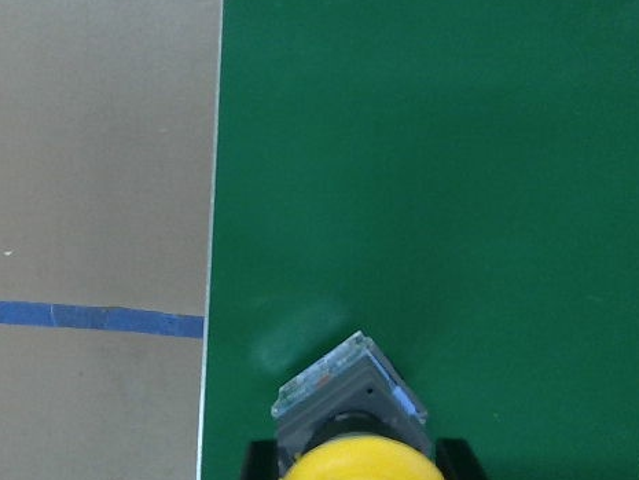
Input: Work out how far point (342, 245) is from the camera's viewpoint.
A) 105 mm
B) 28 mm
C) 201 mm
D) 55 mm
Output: C) 201 mm
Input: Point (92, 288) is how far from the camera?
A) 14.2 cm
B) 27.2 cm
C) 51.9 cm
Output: B) 27.2 cm
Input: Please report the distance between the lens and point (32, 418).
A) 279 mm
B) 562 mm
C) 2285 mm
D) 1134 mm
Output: A) 279 mm
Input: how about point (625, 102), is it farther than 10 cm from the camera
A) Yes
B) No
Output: A) Yes
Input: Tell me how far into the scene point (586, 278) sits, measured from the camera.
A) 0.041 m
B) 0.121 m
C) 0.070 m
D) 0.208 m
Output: D) 0.208 m
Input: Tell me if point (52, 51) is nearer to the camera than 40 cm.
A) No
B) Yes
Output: B) Yes
